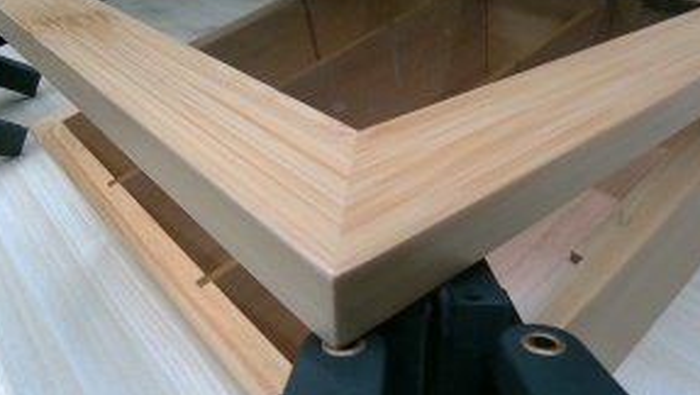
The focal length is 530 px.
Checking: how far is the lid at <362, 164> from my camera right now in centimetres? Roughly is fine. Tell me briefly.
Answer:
Approximately 8 cm.
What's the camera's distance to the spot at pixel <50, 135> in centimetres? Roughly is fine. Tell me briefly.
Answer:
That's 23 cm.
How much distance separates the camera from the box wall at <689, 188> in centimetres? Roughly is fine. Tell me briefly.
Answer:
Roughly 13 cm.
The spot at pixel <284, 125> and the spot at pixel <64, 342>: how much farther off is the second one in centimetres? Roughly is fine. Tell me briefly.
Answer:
I'd say 15 cm.
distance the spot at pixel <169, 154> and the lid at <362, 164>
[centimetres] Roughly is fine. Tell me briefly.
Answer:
My estimate is 3 cm.
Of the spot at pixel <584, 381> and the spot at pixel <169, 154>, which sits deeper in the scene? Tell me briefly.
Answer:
the spot at pixel <169, 154>
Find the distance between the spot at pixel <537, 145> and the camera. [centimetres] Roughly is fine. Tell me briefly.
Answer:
It's 9 cm away.
